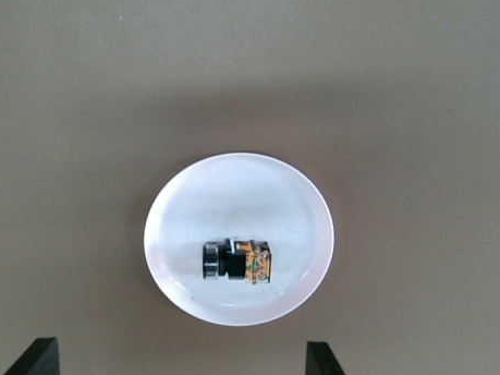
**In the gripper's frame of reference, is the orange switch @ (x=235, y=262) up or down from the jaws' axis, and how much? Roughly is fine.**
3 centimeters down

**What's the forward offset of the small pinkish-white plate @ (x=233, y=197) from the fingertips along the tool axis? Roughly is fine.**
about 25 centimeters

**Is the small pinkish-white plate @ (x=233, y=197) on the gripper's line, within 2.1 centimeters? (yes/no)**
no

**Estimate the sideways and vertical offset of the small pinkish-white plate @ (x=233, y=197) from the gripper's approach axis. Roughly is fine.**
3 centimeters right, then 3 centimeters up

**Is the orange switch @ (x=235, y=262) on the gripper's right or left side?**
right

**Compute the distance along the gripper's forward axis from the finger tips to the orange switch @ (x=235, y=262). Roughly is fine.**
about 24 centimeters

